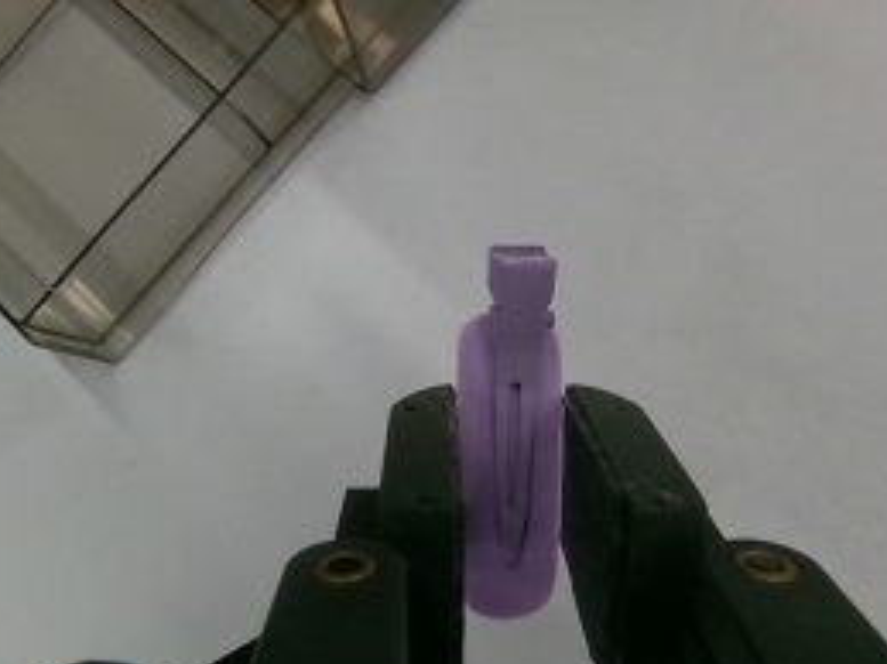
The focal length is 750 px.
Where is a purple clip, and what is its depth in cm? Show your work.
Position in the image: (508, 367)
Edges: (510, 248), (510, 617)
Apparent span = 617 - 248 = 369 px
Actual span ≈ 5.0 cm
Distance = focal length * actual span / apparent span = 750 * 5.0 / 369 = 10.2 cm
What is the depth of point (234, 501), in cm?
17.5
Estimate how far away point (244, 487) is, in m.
0.175
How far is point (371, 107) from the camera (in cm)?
18.0
